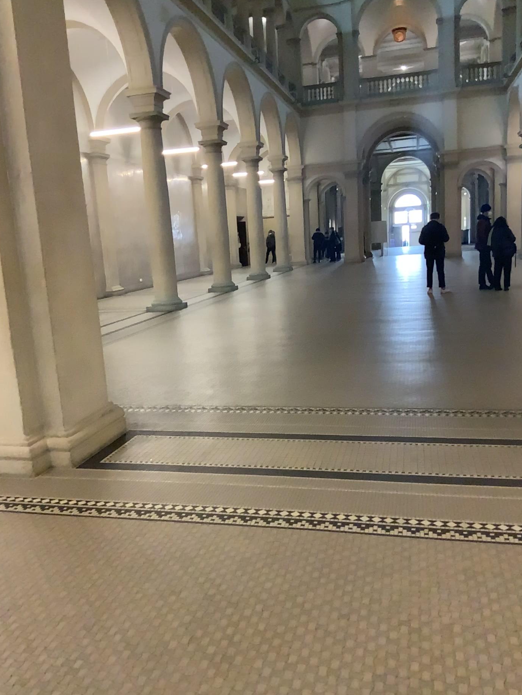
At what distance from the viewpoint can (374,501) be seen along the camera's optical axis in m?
3.40

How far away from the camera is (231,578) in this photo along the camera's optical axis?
107 inches

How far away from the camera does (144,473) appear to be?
4.06 metres

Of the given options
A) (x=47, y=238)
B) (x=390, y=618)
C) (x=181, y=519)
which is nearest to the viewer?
(x=390, y=618)

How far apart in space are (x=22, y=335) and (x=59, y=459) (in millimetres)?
914

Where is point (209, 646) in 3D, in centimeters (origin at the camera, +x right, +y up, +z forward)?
(-20, -113, 229)

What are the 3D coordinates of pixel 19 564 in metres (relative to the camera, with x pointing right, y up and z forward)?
(-1.19, -1.07, 2.96)

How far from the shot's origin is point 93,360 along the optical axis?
15.6 ft

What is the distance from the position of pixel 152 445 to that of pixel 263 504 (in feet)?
4.55

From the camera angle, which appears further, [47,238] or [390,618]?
[47,238]

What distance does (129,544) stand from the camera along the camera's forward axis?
309 centimetres

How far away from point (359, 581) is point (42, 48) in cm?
381

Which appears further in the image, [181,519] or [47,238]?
[47,238]

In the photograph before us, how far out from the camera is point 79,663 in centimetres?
223

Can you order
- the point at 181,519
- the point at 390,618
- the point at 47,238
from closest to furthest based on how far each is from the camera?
1. the point at 390,618
2. the point at 181,519
3. the point at 47,238

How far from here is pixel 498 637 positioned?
7.36 feet

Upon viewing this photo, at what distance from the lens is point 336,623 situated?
238 centimetres

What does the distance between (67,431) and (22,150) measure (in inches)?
77.3

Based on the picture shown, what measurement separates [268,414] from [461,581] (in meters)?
2.57

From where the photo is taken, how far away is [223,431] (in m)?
4.76

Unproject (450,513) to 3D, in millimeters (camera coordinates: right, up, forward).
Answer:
(1003, -879, 3206)

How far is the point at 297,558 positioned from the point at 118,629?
88cm
